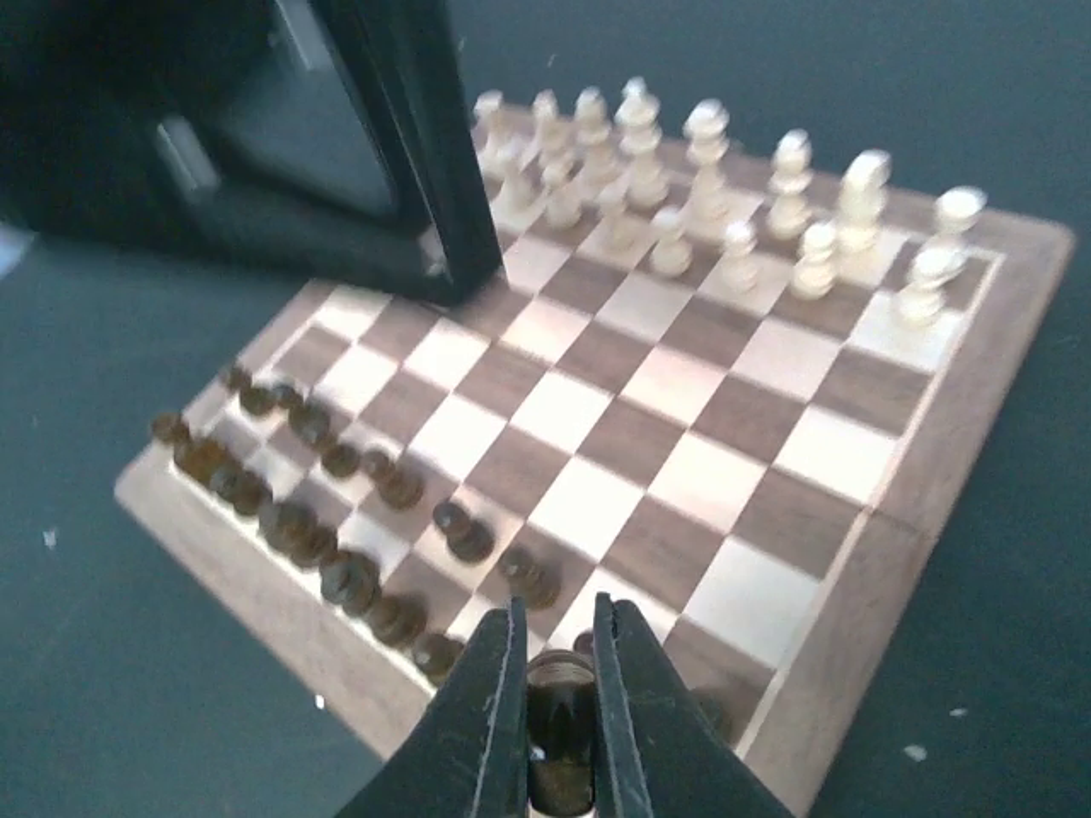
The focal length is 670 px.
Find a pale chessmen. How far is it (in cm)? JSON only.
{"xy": [790, 212], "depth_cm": 26.9}
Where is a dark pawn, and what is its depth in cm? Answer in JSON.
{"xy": [467, 535], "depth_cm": 21.5}
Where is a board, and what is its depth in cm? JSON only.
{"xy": [744, 464], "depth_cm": 22.4}
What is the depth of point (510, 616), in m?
0.085
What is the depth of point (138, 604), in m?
0.282
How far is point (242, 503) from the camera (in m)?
0.227
